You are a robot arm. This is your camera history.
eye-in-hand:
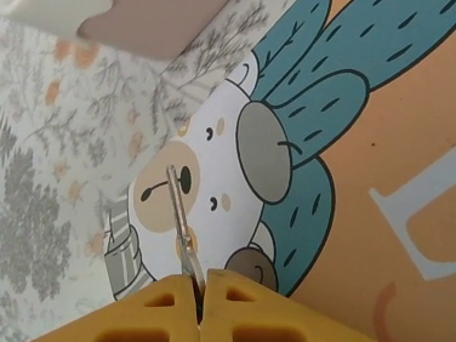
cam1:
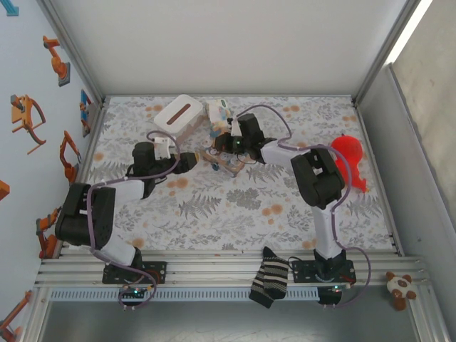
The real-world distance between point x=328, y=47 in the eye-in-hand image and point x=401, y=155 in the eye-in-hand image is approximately three centimetres.
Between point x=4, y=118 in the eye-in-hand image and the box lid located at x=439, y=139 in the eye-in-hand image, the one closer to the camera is the box lid located at x=439, y=139 in the eye-in-hand image.
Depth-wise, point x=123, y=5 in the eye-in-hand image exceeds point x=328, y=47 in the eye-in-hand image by eleven centimetres.
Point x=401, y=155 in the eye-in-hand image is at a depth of eight centimetres.
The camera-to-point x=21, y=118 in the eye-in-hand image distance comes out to thirty-nine centimetres.
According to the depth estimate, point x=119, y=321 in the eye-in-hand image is seven centimetres from the camera.
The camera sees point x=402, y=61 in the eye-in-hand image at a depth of eight centimetres.
